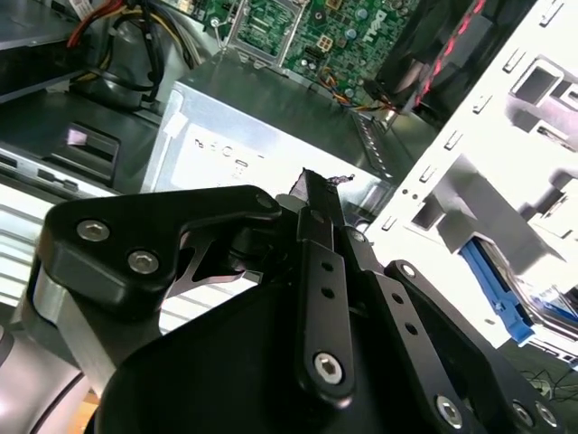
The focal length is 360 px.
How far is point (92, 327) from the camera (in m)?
0.07
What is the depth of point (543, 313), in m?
0.30
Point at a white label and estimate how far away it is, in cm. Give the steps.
Pixel: (211, 160)
Edge pixels: (180, 154), (266, 183)
Size in the image = √((266 - 180)² + (183 - 154)²) = 91 px
Physical size ≈ 5.4 cm
Distance = focal length × physical size / size in the image = 360 × 5.4 / 91 = 21.4 cm
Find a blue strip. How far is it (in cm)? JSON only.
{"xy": [504, 302], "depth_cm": 30.7}
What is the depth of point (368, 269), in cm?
10.7
